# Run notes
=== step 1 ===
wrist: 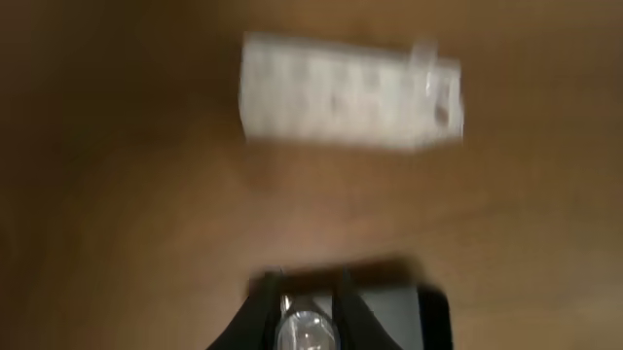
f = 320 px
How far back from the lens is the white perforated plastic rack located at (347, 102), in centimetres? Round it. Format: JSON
{"value_cm": 25}
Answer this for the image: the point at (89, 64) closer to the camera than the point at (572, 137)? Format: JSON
{"value": true}
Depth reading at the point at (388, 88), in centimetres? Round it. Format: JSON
{"value_cm": 25}
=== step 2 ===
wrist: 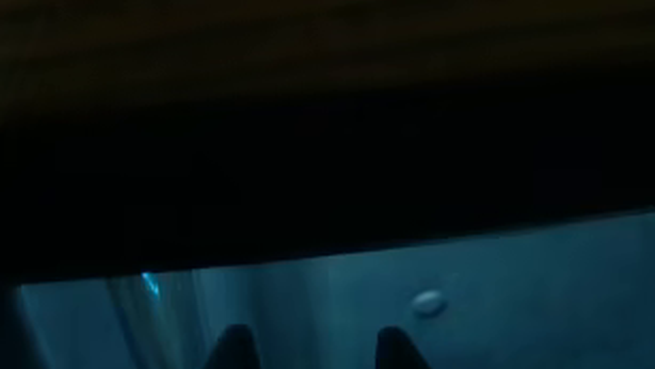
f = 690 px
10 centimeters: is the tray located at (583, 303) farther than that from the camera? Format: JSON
{"value": true}
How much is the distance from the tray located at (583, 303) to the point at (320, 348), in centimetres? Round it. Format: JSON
{"value_cm": 6}
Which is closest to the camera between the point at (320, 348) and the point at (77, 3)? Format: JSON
{"value": "point at (77, 3)"}
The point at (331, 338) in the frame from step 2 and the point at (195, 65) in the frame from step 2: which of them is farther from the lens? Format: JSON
{"value": "point at (331, 338) in the frame from step 2"}
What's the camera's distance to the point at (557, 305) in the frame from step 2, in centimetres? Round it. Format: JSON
{"value_cm": 16}
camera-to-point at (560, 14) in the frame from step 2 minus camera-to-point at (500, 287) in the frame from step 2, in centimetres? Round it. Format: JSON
{"value_cm": -4}
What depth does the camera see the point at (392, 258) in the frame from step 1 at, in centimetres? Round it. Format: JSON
{"value_cm": 33}
